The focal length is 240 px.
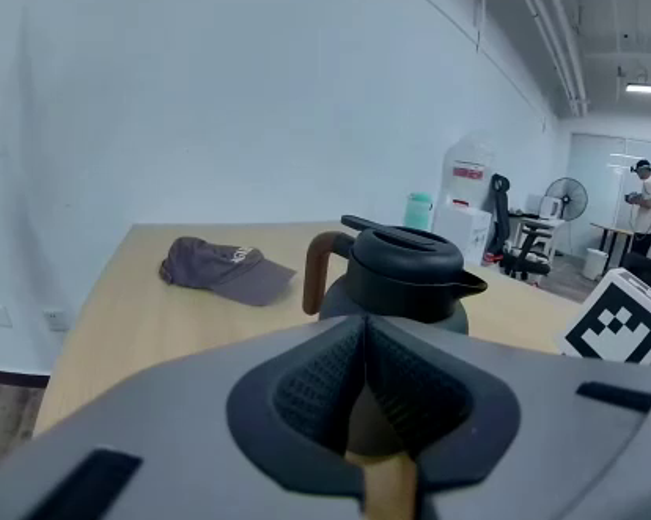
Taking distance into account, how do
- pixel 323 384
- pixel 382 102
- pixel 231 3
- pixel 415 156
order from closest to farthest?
pixel 323 384 → pixel 231 3 → pixel 382 102 → pixel 415 156

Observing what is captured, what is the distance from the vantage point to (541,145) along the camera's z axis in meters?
2.352

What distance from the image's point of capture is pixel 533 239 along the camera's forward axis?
161.7cm

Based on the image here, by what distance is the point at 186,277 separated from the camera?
0.485m

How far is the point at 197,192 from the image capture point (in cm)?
82.5

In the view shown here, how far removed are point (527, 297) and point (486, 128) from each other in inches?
70.90

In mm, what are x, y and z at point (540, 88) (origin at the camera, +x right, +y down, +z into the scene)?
(2944, -2228, 1898)

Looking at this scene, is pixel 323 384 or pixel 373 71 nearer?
pixel 323 384

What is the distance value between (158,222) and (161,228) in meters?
0.048

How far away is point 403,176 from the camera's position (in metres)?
1.257

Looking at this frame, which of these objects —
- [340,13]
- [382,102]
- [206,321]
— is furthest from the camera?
[382,102]

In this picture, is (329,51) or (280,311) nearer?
(280,311)

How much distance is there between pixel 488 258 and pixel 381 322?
194.7 cm

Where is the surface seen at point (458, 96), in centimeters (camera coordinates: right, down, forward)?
(91.7, -111.9, 123.5)

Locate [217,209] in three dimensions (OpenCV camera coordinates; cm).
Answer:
(-41.6, -17.7, 88.4)

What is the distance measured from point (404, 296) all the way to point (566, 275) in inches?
149.32

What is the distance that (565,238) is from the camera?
2.951 meters

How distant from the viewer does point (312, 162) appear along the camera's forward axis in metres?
0.977

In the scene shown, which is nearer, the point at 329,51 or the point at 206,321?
the point at 206,321

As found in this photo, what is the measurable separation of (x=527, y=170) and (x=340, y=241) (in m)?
3.419

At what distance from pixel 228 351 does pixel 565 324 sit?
63.6 cm

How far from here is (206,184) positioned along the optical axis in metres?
0.829

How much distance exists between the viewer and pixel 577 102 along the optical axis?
6.343 ft
